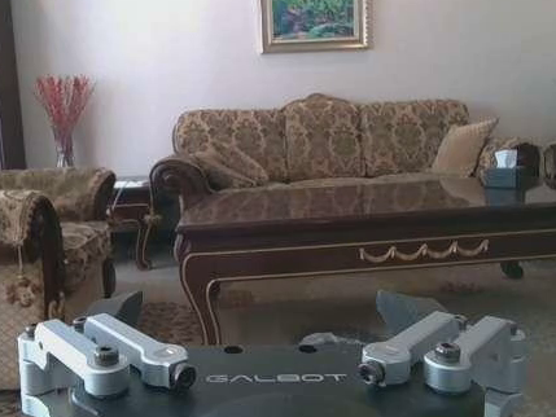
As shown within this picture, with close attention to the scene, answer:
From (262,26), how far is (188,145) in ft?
3.411

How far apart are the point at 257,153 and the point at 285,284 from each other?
113.4cm

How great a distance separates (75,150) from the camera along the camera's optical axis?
3.574 m

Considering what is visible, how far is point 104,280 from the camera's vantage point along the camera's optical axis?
2.280m

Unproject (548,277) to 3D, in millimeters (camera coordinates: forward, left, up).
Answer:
(2603, -1307, -333)

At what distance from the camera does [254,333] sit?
2.041 metres

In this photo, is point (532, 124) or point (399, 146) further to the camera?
point (532, 124)

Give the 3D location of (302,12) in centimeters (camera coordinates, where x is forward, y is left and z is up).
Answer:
(362.9, -17.4, 141.5)

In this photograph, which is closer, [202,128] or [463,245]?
[463,245]

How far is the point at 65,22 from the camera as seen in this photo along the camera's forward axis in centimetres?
343.5

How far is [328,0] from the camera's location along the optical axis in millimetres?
3638

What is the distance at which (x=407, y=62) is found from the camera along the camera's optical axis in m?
3.783

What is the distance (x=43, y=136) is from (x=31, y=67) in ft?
1.625

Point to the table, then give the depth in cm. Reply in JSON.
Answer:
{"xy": [399, 211], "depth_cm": 172.6}

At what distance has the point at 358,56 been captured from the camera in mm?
3735

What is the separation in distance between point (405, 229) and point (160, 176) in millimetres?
1516

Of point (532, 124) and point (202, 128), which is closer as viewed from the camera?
point (202, 128)

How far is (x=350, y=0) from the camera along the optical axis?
365.6 cm
